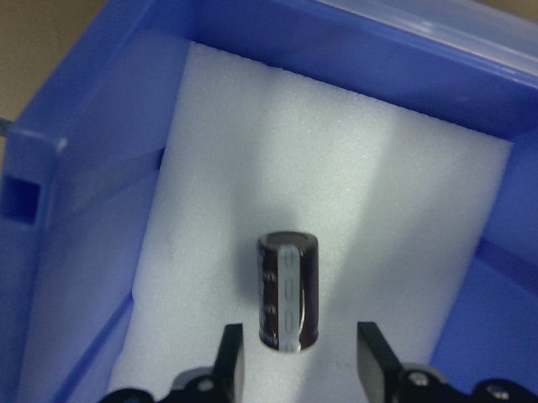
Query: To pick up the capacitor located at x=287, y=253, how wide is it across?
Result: 1.2 in
